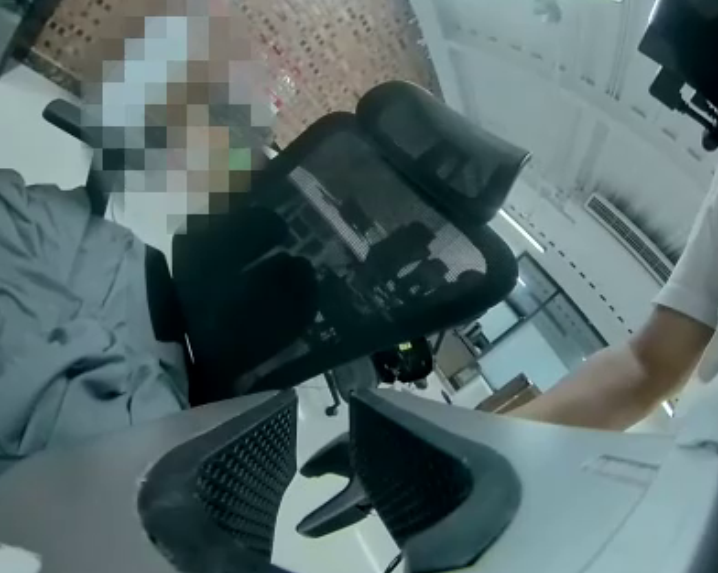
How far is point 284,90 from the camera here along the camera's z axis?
5.254 ft

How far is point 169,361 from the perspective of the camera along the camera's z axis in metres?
0.42

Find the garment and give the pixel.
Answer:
(22, 321)

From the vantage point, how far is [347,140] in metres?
0.52

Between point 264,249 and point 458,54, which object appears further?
point 458,54

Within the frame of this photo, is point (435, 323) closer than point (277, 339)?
Yes

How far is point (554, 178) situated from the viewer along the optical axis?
2.87m

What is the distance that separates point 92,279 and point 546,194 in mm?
3933

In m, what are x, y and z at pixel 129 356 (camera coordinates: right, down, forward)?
(-0.364, 0.127, 0.356)

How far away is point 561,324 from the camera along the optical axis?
14.901 ft

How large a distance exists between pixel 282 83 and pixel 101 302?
1.90m

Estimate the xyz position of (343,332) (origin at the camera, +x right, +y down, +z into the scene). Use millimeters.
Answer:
(-22, 68, 410)

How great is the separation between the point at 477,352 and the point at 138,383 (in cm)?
481.4

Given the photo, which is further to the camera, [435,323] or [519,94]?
[519,94]

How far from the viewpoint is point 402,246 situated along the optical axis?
0.43 meters

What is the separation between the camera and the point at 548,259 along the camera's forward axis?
4.46 meters

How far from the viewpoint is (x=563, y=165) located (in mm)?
2550

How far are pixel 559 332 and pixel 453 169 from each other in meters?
5.45
